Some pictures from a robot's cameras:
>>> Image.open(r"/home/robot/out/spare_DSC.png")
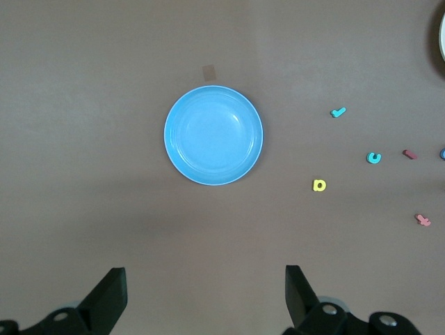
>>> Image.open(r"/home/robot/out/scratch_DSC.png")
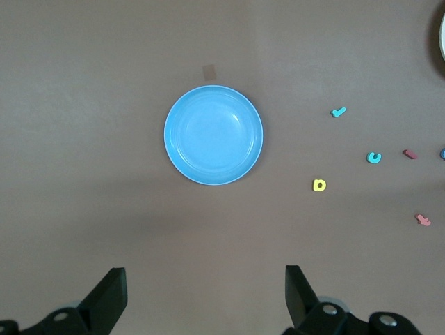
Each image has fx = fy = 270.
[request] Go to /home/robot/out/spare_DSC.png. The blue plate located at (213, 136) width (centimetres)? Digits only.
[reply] 19.9
